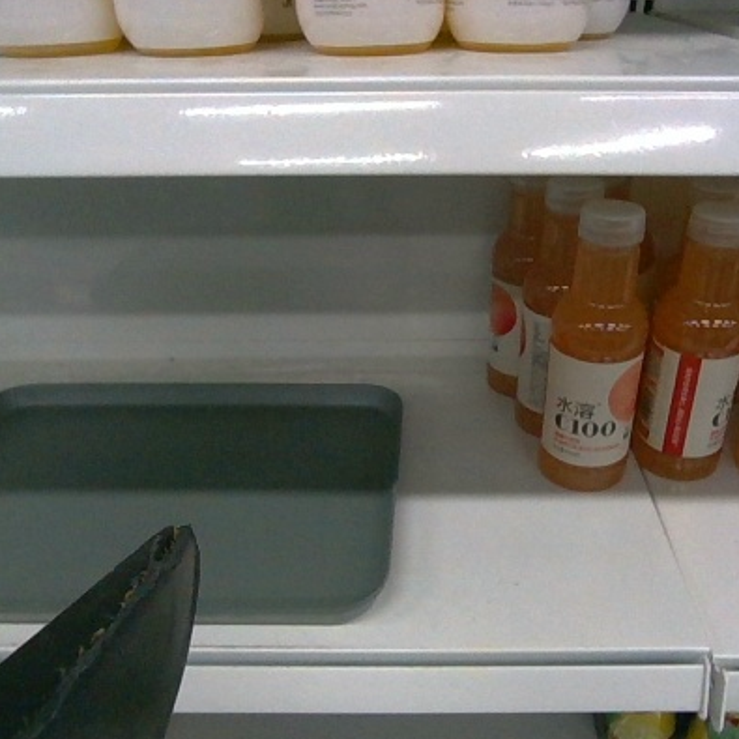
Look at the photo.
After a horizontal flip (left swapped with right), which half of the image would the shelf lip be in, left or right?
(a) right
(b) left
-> (b)
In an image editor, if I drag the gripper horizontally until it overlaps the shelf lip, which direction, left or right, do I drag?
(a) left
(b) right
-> (b)
